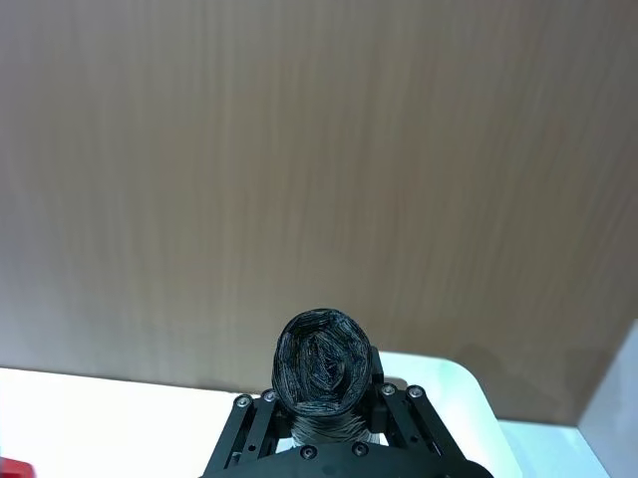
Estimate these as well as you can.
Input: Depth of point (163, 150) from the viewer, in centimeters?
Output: 36.3 cm.
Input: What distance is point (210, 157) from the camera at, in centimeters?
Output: 36.4 cm.
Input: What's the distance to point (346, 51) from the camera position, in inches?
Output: 12.6 in.
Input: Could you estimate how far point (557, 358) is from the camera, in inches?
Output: 17.7 in.
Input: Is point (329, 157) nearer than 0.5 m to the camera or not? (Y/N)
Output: Y.
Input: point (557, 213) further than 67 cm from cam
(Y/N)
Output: N.
